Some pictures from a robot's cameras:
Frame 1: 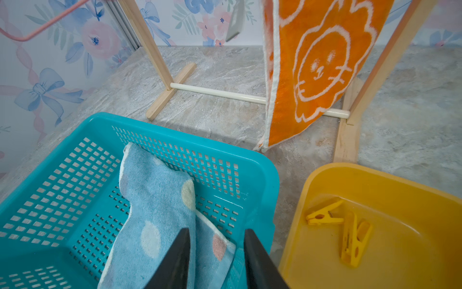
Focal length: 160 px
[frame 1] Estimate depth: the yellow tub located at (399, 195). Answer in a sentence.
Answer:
The camera is separated from the yellow tub located at (399, 195) by 18.7 centimeters.
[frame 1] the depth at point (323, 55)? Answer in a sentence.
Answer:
The distance from the camera to point (323, 55) is 22.8 centimeters.
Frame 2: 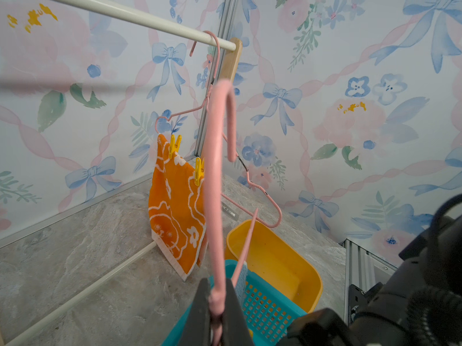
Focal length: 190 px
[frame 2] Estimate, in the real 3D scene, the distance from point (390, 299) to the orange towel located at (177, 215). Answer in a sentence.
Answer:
The Euclidean distance from point (390, 299) to the orange towel located at (177, 215) measures 39.6 centimeters.
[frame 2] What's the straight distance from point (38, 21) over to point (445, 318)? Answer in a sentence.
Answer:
A string stretched from point (38, 21) to point (445, 318) would measure 59.7 centimeters.
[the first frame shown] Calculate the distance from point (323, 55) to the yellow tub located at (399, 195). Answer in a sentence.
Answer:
Going straight from point (323, 55) to the yellow tub located at (399, 195) covers 18.7 centimeters.
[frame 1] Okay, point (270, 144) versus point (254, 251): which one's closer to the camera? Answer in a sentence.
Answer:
Of point (270, 144) and point (254, 251), the camera is closer to point (254, 251).
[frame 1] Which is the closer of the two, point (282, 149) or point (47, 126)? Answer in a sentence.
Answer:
Weighing point (282, 149) against point (47, 126) for camera distance, the nearer is point (282, 149).
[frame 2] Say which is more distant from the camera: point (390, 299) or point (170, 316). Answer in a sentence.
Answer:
Ranking point (390, 299) and point (170, 316) by depth, the farther comes out as point (170, 316).
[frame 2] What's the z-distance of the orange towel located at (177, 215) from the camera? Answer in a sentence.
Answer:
The depth at the orange towel located at (177, 215) is 45.8 centimeters.
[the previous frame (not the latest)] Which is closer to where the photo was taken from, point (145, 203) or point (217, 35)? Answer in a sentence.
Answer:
Checking point (145, 203) against point (217, 35), the one with less depth is point (145, 203).
